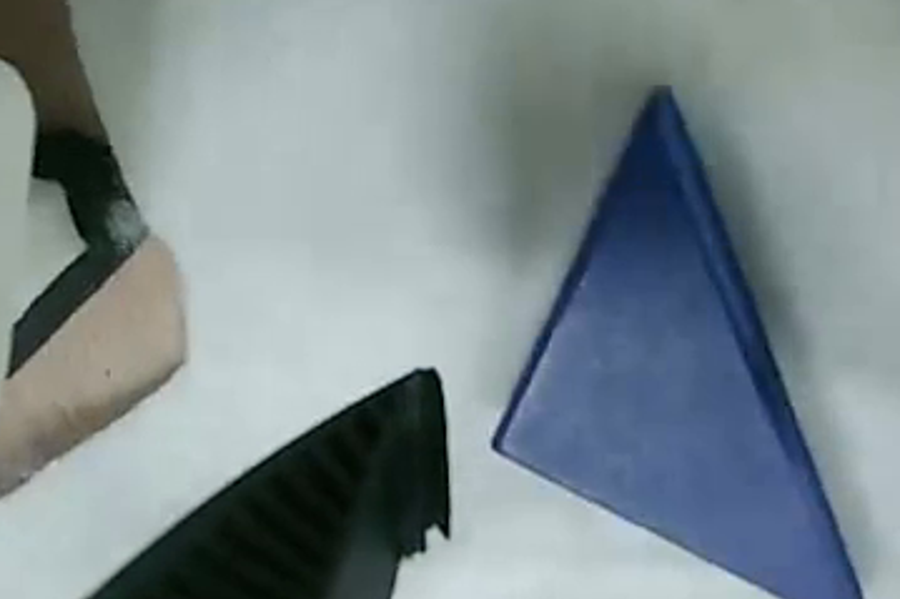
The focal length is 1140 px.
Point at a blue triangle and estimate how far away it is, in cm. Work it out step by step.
Pixel: (653, 409)
Edge pixels: (506, 455), (771, 357)
Span in the image = sqrt((771 - 506)^2 + (455 - 357)^2) = 283 px
Physical span ≈ 3.9 cm
Distance = focal length * physical span / span in the image = 1140 * 3.9 / 283 = 15.7 cm
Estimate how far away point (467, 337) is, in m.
0.15
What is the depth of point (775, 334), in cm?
14.7
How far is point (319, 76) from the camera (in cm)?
14.1
